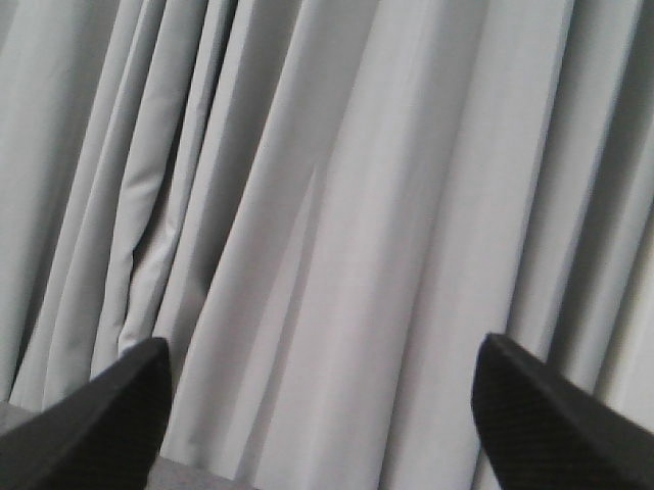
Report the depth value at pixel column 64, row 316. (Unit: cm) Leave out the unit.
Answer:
66.4
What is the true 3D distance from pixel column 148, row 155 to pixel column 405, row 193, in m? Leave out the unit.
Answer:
0.338
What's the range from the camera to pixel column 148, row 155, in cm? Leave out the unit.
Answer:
66.0
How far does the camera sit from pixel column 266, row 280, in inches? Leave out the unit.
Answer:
26.6
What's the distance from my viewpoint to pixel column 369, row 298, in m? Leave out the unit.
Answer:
0.630
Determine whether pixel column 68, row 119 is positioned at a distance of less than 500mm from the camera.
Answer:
No
